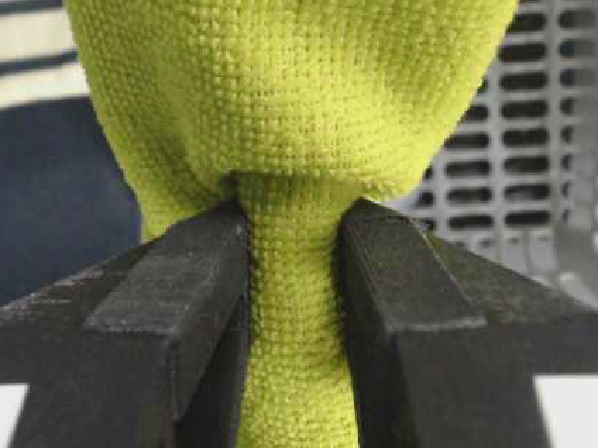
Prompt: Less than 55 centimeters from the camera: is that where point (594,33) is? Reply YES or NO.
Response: YES

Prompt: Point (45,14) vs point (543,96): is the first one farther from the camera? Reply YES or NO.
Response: NO

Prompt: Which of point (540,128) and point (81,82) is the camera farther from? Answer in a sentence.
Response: That's point (540,128).

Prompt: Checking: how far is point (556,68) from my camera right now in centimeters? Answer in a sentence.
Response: It's 41.8 centimeters away.

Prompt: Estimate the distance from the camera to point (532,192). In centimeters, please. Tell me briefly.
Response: Close to 45.2 centimeters.

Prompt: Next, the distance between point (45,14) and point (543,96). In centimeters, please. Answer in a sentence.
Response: It comes to 23.8 centimeters.

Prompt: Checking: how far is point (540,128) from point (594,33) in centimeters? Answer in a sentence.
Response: It comes to 5.9 centimeters.

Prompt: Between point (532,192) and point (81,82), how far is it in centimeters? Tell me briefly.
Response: Around 24.6 centimeters.

